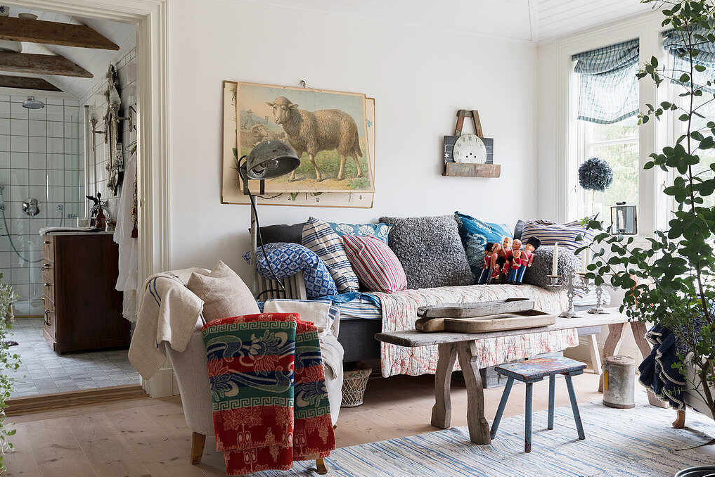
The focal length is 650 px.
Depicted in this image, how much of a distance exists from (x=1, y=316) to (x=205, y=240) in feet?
8.27

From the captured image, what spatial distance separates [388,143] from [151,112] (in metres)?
1.65

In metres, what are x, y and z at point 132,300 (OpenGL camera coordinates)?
(-1.62, -0.44, -4.71)

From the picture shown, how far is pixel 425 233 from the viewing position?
172 inches

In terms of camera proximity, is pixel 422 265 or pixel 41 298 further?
pixel 41 298

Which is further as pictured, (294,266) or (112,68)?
(112,68)

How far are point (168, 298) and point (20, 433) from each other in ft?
4.12

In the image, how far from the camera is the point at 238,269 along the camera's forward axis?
412 cm

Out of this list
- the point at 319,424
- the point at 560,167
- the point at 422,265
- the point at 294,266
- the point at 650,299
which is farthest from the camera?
the point at 560,167

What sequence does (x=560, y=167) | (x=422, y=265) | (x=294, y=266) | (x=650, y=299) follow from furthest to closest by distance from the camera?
(x=560, y=167), (x=422, y=265), (x=294, y=266), (x=650, y=299)

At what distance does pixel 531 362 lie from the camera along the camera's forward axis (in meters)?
2.99

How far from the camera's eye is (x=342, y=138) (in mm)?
4424

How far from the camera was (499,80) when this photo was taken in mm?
5152

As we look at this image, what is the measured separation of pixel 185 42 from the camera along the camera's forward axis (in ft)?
12.8

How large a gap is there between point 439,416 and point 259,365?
1.11 m

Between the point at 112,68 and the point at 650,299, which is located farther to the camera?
the point at 112,68

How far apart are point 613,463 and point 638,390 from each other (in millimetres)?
1317

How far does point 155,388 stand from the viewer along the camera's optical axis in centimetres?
382

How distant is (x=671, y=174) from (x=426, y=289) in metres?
1.83

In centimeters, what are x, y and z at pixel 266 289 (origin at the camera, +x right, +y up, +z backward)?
(-56, -31, -398)

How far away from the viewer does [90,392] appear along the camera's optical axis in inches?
152

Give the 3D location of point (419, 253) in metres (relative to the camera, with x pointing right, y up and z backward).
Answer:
(0.40, -0.10, -4.29)

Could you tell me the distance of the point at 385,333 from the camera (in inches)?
116
